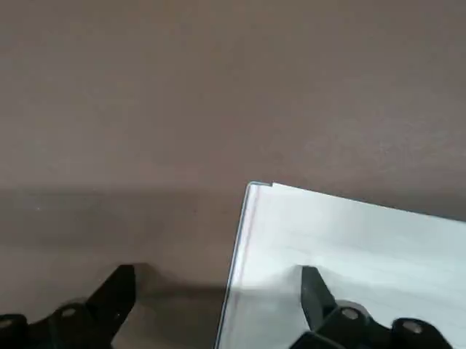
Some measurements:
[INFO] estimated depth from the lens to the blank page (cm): 13.9
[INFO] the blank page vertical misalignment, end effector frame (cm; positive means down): -1.1
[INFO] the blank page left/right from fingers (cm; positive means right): 8.9
